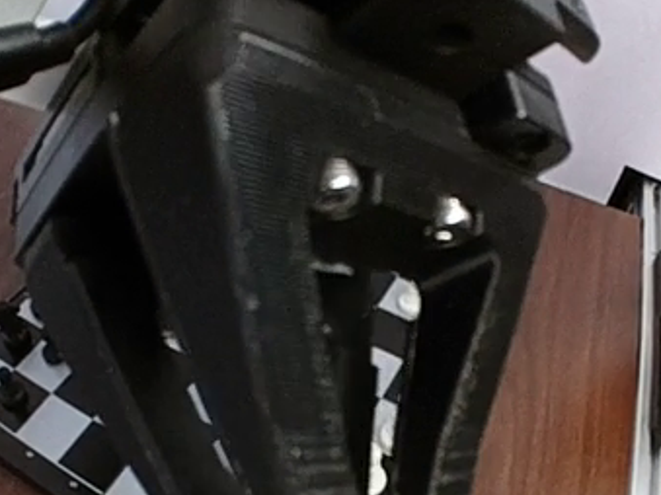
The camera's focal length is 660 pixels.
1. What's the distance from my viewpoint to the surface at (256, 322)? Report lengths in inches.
The z-distance from the camera to the surface at (256, 322) is 2.6 inches.
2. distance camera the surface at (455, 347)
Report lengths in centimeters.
The distance between the lens and the surface at (455, 347) is 9.4 centimeters.
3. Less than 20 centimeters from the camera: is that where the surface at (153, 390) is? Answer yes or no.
Yes
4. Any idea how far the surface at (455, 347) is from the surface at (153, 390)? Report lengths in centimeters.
The Euclidean distance from the surface at (455, 347) to the surface at (153, 390) measures 4.5 centimeters.
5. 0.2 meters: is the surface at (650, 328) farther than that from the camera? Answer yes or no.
Yes
